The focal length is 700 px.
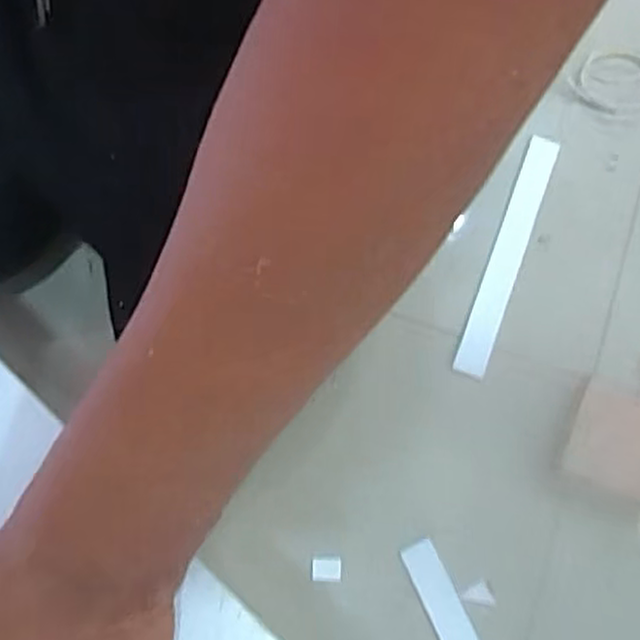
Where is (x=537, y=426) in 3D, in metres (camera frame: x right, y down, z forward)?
(0.178, 0.087, 0.581)

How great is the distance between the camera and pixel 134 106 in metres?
0.424

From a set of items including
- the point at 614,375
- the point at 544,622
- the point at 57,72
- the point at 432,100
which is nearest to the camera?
the point at 432,100

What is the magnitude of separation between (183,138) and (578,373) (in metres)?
0.375

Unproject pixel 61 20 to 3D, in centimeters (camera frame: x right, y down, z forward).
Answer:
(-15.0, -17.3, 40.9)

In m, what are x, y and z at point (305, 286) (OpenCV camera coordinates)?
(-0.004, -0.009, 0.182)

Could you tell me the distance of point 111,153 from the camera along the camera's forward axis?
0.434 metres

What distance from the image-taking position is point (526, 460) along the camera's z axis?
1.876 ft

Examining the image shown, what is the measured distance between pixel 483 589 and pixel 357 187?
452 mm

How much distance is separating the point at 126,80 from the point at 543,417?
15.99 inches

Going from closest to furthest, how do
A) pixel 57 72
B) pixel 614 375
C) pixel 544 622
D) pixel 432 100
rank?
pixel 432 100 → pixel 57 72 → pixel 544 622 → pixel 614 375

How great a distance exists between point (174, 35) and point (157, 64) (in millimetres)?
19

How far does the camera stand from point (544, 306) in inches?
23.91

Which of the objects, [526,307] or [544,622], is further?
[526,307]

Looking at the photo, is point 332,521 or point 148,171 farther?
point 332,521

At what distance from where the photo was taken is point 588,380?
1.937 feet

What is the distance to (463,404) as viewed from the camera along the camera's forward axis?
22.95 inches

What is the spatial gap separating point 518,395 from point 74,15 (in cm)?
42.7

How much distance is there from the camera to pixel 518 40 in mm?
152

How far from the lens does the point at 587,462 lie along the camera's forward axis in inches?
22.51

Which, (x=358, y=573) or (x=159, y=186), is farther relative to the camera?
(x=358, y=573)

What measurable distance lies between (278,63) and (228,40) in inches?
9.66

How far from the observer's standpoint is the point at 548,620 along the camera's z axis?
0.531 metres
